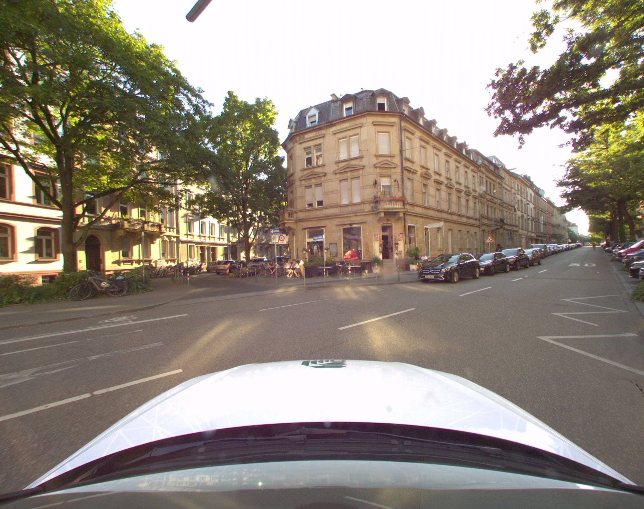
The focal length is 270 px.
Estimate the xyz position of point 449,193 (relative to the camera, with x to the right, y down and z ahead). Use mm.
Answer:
(13671, -6383, 29216)

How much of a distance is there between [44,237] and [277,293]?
19505 millimetres

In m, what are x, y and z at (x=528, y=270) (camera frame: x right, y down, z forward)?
(14.26, 1.10, 18.81)

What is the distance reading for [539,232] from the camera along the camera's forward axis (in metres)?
69.5

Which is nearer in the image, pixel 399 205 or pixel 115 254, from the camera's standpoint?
pixel 399 205

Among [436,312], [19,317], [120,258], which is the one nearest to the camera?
[436,312]

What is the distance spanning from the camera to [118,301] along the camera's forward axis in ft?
35.3

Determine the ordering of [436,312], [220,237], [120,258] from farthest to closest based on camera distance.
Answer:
[220,237] > [120,258] > [436,312]

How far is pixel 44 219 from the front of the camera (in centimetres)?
1919

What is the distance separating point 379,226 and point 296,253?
8830 mm

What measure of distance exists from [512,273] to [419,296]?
38.6ft

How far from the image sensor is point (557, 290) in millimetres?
10006

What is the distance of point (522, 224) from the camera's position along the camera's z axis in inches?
2149

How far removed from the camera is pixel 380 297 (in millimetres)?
9867

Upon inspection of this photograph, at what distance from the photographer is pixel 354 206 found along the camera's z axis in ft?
72.5

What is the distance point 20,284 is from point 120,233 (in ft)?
52.3

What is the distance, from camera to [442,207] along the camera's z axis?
89.5ft

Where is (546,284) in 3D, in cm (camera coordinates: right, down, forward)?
(979, 127, 1188)

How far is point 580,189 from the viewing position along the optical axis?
25.3m

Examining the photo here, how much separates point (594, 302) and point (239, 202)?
2542 cm

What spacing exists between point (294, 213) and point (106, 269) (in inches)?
675

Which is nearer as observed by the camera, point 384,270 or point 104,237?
point 384,270

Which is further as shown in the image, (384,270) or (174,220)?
(174,220)
